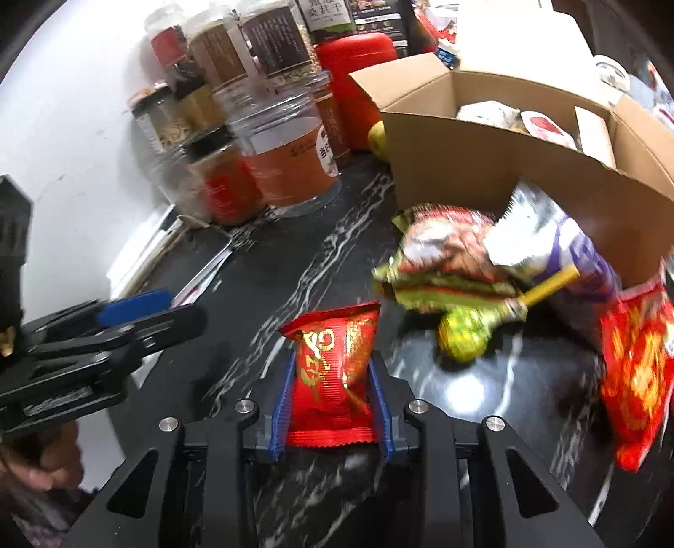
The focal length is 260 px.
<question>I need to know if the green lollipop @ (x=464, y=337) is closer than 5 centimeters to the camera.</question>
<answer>No</answer>
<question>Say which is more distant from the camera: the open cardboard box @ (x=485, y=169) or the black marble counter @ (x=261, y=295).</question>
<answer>The black marble counter</answer>
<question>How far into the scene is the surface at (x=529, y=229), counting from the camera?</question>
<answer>~9.4 centimeters</answer>
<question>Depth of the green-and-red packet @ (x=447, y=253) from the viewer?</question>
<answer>~11.4 centimeters</answer>
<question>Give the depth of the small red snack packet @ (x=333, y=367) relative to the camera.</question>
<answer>~9.9 centimeters</answer>
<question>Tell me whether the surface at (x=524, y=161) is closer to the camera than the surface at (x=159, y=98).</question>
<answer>Yes</answer>
